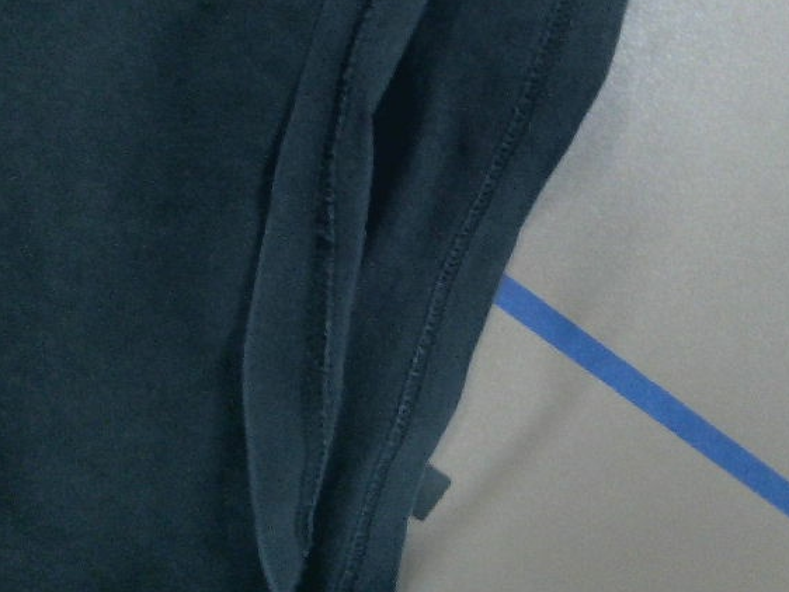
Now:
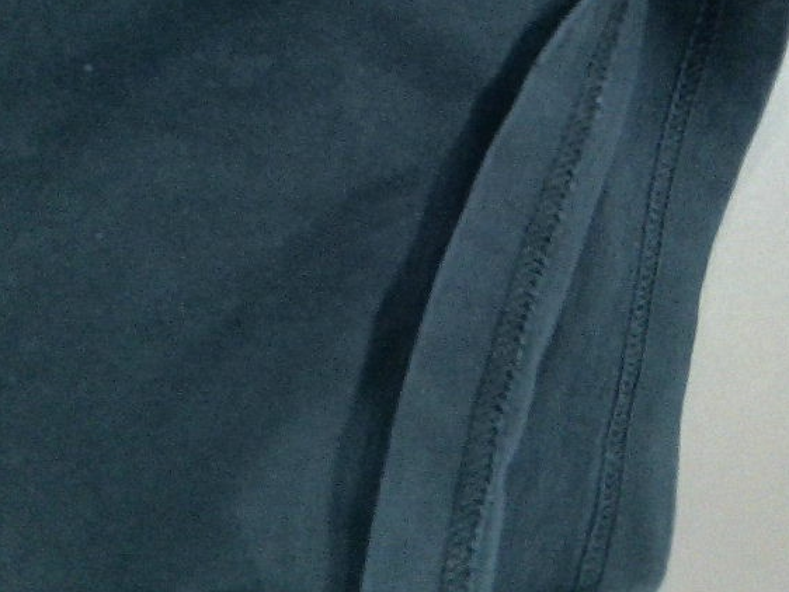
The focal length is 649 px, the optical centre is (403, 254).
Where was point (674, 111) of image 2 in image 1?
out of view
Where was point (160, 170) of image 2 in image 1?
out of view
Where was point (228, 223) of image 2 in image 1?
out of view
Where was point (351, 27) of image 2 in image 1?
out of view
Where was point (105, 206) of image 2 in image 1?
out of view
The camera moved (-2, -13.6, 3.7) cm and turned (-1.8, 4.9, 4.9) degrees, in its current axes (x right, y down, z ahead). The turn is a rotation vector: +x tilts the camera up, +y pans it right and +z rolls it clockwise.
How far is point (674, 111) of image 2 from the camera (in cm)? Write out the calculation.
In image 1: out of view, so can't triangulate
Depth ≈ 15.2 cm
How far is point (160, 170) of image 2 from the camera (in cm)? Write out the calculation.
In image 1: out of view, so can't triangulate
Depth ≈ 12.2 cm
